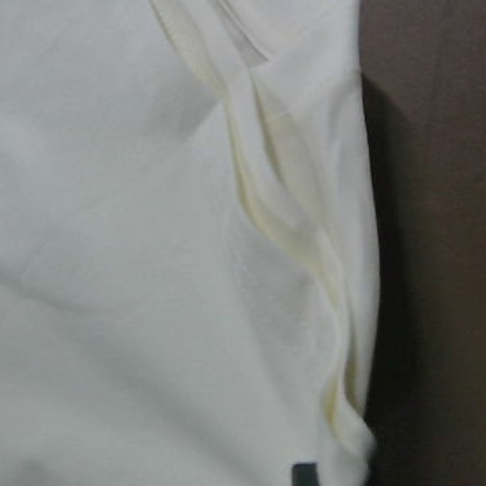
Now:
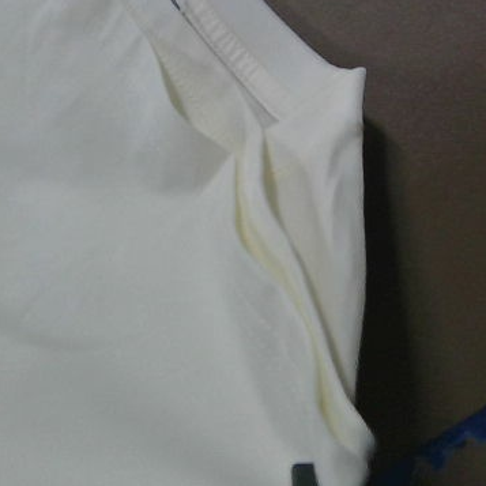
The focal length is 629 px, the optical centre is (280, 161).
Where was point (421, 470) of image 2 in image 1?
out of view
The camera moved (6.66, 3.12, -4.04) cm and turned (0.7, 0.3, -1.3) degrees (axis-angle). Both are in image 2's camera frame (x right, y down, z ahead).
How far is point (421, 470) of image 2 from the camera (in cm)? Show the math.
In image 1: out of view, so can't triangulate
Depth ≈ 22.7 cm
